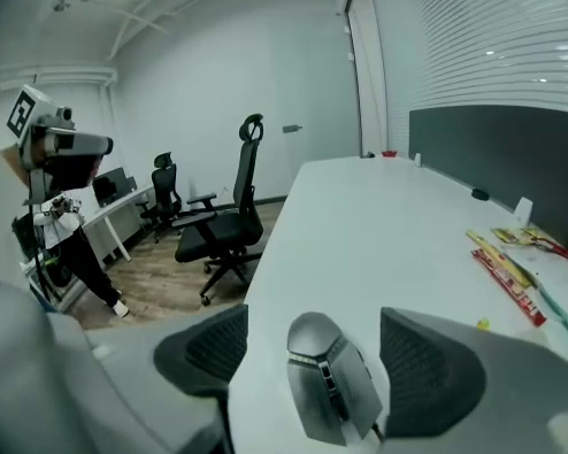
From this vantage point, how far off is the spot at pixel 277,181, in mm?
2334 millimetres

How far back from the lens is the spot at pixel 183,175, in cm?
256.8 centimetres

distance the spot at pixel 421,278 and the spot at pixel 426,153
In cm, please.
67.1 centimetres

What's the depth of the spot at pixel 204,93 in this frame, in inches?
75.0 inches

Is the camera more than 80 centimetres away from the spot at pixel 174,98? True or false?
true

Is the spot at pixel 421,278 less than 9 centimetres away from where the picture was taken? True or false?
false

